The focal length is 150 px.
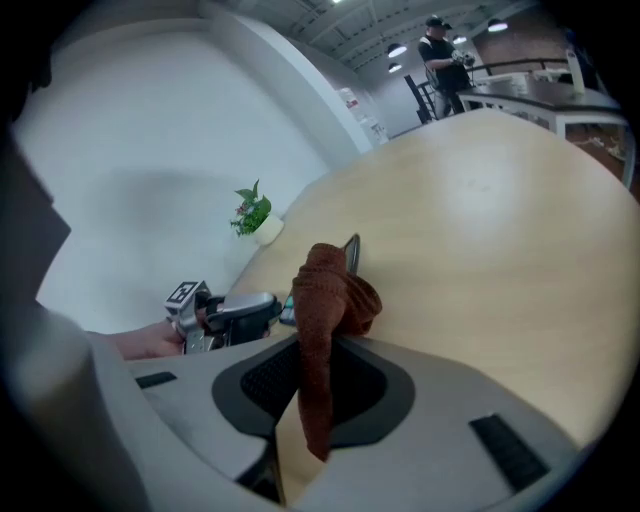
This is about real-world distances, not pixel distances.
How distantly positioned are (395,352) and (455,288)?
0.103 metres

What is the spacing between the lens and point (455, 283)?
11.7 cm

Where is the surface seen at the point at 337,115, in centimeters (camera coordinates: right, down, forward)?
(13.3, -107.2, 90.5)

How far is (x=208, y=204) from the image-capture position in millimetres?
513

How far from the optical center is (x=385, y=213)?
0.256 metres

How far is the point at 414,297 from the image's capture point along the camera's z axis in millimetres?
138

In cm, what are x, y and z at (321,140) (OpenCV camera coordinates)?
(1.1, -93.5, 105.3)

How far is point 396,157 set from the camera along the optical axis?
1.280ft

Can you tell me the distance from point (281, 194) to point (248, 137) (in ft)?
1.258

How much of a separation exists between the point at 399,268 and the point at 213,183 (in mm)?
736

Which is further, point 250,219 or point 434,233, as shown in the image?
point 250,219

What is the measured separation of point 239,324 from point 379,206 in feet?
1.104

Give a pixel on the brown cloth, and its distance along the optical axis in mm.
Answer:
[321,300], 97 mm

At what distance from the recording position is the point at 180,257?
42.6cm

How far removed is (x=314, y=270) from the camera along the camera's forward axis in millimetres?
105

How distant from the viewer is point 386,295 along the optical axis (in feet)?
0.525

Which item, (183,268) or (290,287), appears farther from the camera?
(183,268)

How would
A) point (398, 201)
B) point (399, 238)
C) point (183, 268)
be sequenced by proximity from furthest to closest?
point (183, 268) > point (398, 201) > point (399, 238)
